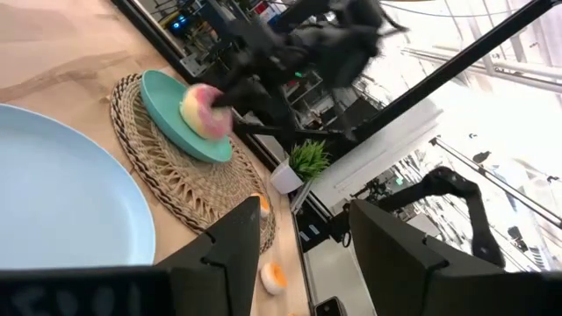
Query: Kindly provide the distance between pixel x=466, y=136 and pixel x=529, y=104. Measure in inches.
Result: roughly 26 inches
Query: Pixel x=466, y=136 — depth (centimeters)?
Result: roughly 332 centimeters
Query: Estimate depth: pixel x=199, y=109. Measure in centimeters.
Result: roughly 40 centimeters
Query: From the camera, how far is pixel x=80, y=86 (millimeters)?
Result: roughly 288 millimeters
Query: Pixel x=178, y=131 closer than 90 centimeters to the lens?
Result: yes
